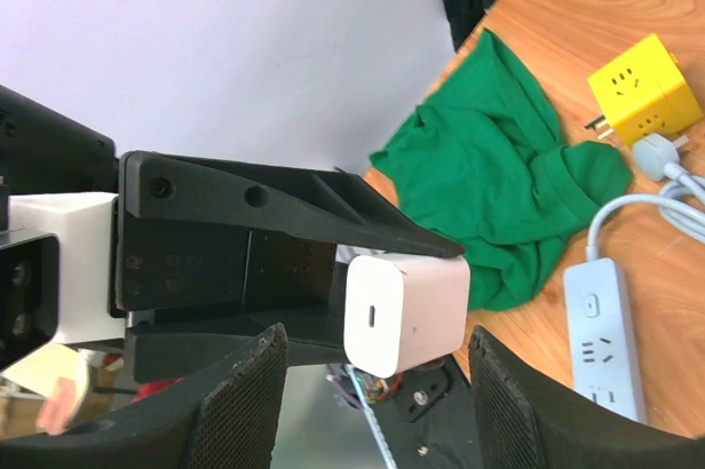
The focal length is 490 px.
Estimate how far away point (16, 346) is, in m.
0.158
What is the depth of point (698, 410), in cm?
34.1
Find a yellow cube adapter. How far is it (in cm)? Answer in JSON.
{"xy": [642, 92], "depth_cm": 37.4}
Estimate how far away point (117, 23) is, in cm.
51.8
